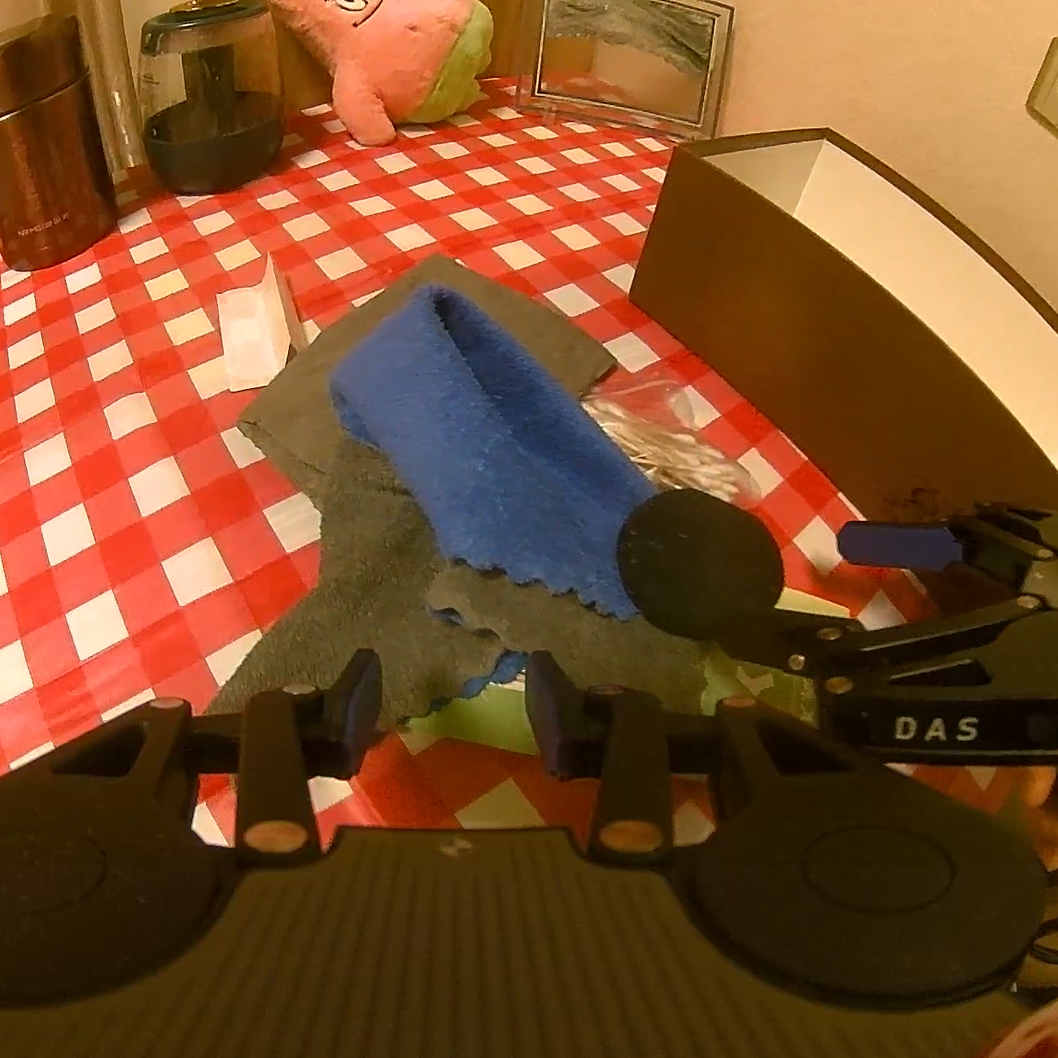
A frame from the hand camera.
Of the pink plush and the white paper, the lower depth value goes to the white paper.
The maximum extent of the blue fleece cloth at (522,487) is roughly 0.147 metres.
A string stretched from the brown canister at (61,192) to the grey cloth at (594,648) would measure 0.461 metres.
